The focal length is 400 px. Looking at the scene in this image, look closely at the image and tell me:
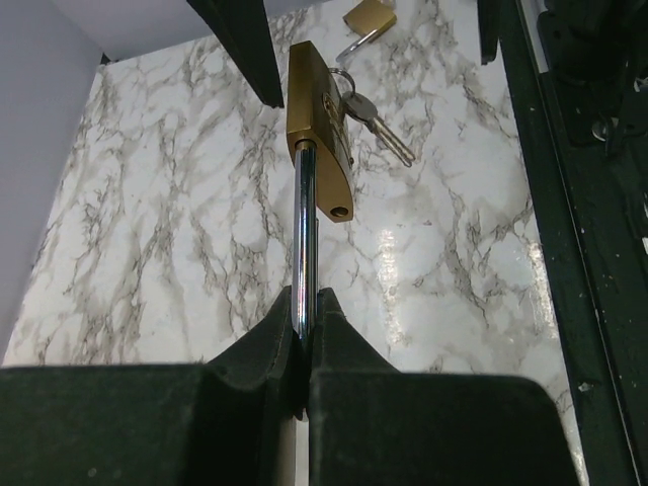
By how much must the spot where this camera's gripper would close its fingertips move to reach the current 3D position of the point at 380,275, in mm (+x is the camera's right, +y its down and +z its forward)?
(65, 12, 285)

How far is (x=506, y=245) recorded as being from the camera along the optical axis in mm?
405

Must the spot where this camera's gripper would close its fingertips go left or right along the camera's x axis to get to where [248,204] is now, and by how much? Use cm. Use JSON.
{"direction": "left", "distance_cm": 9.7}

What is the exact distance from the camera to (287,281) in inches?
18.33

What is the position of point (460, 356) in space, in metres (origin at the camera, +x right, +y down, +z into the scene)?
(0.128, 0.105, 0.379)

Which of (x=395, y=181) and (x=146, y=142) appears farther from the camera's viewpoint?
(x=146, y=142)

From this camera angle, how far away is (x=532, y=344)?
1.195 ft

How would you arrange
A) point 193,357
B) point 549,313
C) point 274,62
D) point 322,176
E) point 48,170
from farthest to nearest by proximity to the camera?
point 48,170 > point 193,357 > point 549,313 > point 274,62 > point 322,176

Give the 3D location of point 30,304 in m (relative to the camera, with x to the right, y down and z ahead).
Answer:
(-0.439, 0.084, 0.581)

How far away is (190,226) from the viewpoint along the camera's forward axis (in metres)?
0.54

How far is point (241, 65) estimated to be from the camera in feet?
0.52

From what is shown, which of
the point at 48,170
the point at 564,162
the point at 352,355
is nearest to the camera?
the point at 352,355

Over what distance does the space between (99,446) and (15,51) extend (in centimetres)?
83.5

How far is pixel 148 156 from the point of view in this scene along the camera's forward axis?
625 millimetres

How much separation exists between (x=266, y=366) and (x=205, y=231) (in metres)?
0.48

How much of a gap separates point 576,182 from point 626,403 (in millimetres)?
213

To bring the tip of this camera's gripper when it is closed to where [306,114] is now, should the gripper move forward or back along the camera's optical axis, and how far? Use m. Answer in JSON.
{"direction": "back", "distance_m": 0.024}

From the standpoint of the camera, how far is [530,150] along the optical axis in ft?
1.47

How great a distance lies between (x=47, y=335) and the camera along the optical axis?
1.800 ft

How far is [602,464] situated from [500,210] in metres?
0.24

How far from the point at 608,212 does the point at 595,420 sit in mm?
196

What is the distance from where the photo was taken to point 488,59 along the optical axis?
0.15m

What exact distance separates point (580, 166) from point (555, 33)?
0.599ft

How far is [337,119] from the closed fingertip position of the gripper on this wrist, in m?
0.07

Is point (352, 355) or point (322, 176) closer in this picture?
point (352, 355)

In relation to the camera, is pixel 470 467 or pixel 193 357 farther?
pixel 193 357

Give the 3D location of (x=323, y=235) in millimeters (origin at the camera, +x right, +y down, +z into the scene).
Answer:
(-4, -15, 474)
